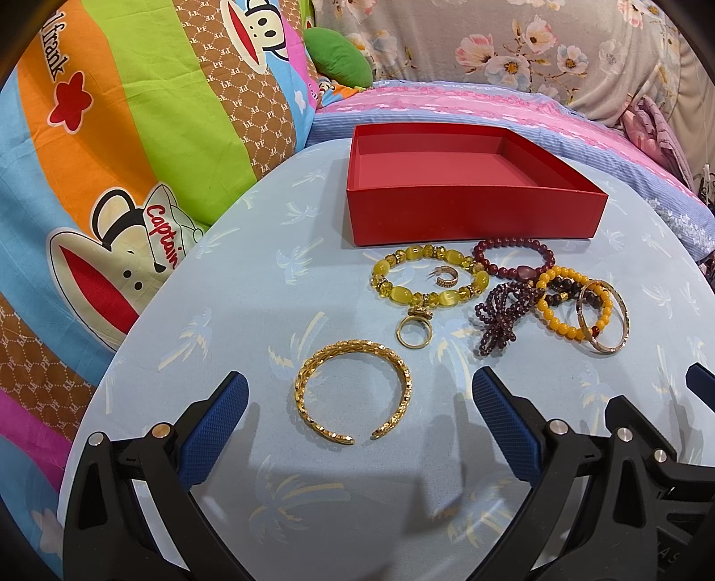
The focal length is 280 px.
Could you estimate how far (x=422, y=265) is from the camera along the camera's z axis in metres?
0.20

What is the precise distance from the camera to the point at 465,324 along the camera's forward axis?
0.513ft

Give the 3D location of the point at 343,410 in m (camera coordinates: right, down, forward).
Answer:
(-0.007, 0.060, 0.128)

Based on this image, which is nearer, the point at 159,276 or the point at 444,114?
the point at 159,276

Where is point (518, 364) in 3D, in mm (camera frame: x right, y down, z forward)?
(90, 41, 132)

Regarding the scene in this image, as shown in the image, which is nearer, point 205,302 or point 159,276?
point 205,302

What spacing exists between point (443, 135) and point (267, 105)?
10.94 inches

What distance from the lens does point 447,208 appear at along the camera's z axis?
18.6 cm

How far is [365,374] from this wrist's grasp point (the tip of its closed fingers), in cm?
1.5

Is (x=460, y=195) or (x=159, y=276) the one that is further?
(x=159, y=276)

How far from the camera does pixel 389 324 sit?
0.534 feet

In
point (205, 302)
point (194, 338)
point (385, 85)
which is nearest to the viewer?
point (194, 338)

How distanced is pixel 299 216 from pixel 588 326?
267mm

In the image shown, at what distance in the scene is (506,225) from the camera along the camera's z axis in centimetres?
19.3

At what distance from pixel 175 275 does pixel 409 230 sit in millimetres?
215

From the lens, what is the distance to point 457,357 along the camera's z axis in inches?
5.57

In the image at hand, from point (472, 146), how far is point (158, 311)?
0.45 meters

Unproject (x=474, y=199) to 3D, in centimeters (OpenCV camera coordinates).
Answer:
(8.5, -6.6, 17.9)

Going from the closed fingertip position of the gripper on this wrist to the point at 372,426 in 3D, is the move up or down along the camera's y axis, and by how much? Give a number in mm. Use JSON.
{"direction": "down", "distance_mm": 30}

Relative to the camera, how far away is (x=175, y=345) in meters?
0.16

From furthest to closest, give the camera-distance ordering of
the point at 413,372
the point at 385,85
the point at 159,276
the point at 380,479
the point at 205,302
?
the point at 385,85
the point at 159,276
the point at 205,302
the point at 413,372
the point at 380,479

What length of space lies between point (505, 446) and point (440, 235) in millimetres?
162

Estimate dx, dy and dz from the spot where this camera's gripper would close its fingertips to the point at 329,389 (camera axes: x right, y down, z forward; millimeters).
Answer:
(-14, 17, 7)

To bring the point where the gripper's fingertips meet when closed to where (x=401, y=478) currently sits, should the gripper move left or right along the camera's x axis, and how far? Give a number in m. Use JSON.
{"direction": "right", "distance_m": 0.020}

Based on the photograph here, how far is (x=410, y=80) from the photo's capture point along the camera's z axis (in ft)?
3.20

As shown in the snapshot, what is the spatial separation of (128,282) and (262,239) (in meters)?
0.15

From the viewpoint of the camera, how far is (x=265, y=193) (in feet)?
1.03
